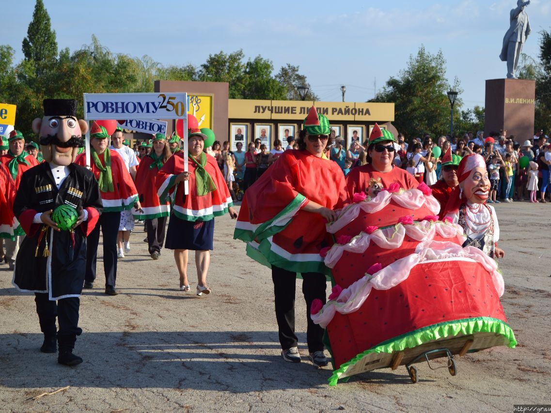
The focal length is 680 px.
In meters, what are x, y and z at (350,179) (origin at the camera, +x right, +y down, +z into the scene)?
(0.64, -0.23, 5.76)

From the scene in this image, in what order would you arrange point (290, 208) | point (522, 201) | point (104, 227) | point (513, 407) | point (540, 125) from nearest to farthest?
point (513, 407) → point (290, 208) → point (104, 227) → point (522, 201) → point (540, 125)

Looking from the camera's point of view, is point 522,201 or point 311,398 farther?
point 522,201

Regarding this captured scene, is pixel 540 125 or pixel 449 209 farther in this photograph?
pixel 540 125

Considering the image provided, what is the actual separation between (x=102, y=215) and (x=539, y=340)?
5.30m

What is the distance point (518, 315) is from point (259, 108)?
27505 millimetres

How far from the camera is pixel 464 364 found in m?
5.47

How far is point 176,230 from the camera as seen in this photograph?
26.8 ft

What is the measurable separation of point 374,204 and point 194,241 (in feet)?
11.3

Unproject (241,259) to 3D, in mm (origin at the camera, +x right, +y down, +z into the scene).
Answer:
(-540, 849, 10815)

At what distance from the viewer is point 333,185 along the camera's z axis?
5.69 meters

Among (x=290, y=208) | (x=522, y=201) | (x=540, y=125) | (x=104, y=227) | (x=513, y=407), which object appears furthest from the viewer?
(x=540, y=125)

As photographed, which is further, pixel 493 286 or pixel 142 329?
pixel 142 329

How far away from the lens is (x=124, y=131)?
97.2 ft

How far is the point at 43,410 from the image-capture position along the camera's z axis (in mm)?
4471

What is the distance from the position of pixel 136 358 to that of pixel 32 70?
47.6 meters

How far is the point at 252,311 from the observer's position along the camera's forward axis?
738 centimetres

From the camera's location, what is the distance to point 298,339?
21.0 ft

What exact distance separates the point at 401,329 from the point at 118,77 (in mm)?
47855

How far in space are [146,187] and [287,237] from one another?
5.58 metres

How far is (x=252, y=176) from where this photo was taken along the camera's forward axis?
71.1 feet

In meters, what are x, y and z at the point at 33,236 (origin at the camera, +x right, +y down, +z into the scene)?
(-1.98, 0.25, 5.60)

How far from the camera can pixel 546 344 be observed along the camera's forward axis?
598cm
